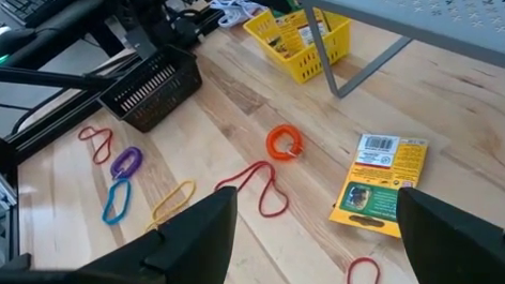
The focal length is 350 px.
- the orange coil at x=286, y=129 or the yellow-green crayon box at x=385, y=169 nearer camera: yellow-green crayon box
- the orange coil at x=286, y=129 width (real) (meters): 0.05
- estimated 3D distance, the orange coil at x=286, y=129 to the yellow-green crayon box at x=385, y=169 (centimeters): 15
